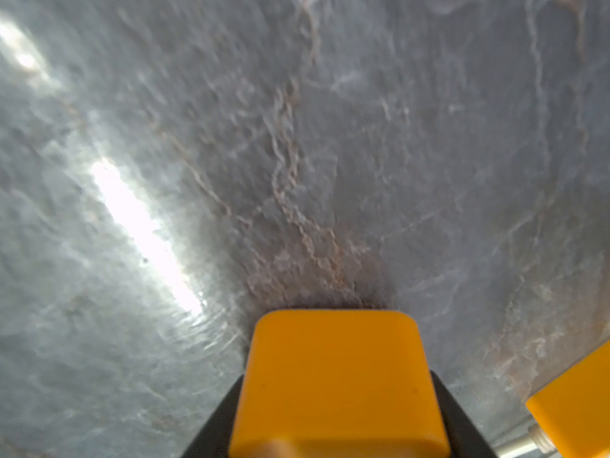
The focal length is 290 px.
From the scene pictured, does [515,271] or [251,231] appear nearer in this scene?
[251,231]

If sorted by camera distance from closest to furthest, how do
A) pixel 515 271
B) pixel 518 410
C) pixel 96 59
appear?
pixel 96 59 < pixel 515 271 < pixel 518 410

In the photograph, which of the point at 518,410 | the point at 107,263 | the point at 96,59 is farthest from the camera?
the point at 518,410

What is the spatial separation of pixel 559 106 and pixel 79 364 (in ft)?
0.461

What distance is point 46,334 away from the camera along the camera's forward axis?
3.12 inches

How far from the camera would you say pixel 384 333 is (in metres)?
0.076

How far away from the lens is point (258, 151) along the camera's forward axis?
0.061 meters

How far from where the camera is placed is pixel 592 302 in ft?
0.357

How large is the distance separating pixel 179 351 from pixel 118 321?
19 mm

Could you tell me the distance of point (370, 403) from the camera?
65 millimetres

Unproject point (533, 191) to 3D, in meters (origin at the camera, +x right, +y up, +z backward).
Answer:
(0.064, 0.010, -0.075)

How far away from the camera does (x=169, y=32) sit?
49mm

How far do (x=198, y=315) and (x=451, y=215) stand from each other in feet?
0.244

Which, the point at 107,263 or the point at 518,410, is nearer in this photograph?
the point at 107,263

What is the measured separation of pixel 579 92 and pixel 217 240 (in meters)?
0.092

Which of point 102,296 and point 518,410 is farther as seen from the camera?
point 518,410

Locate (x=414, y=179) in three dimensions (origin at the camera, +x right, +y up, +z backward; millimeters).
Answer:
(27, 12, -69)

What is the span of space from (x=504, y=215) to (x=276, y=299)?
0.069 metres

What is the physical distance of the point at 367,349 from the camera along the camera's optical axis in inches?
2.88

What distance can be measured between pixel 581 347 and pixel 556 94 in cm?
13.0

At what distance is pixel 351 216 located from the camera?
0.072m

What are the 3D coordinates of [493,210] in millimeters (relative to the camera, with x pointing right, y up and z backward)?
(54, 5, -77)

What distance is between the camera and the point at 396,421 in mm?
62
